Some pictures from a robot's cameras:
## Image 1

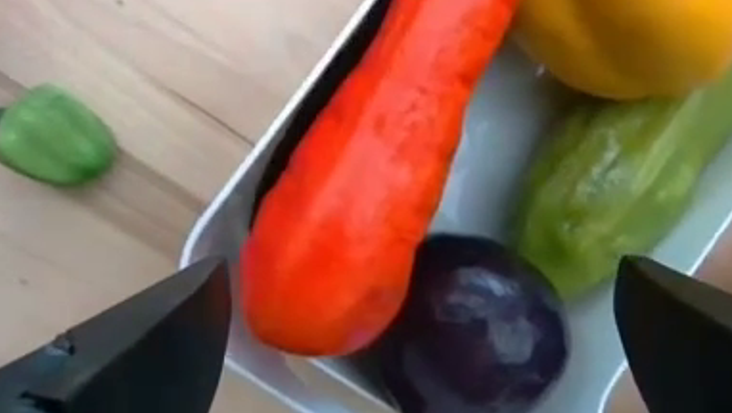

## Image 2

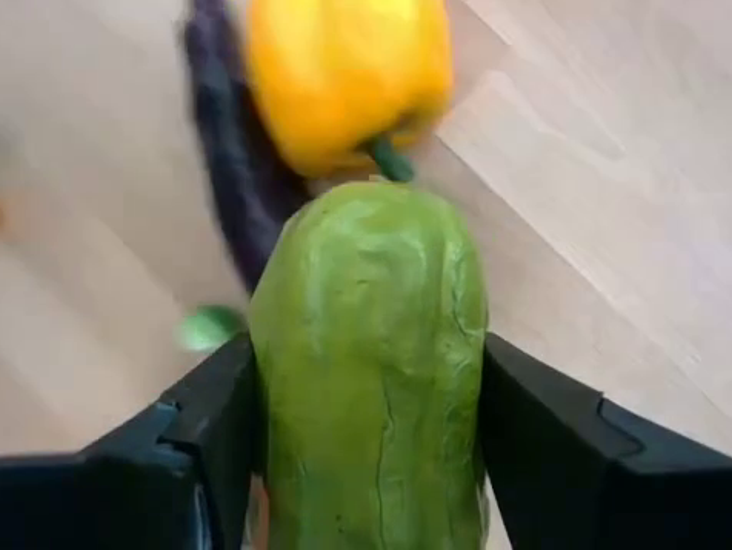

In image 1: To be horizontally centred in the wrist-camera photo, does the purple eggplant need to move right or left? Left.
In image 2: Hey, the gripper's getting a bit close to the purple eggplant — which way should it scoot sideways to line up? Left.
